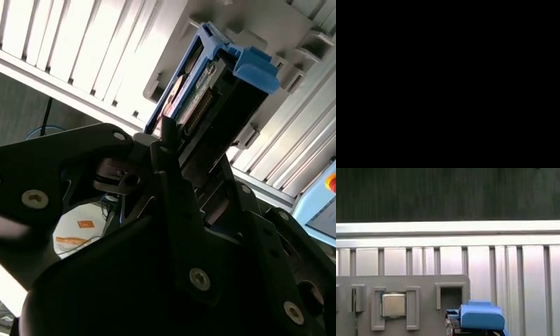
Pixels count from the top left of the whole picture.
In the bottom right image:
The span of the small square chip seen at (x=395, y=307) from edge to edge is 0.031 m.
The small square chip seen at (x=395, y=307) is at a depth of 0.449 m.
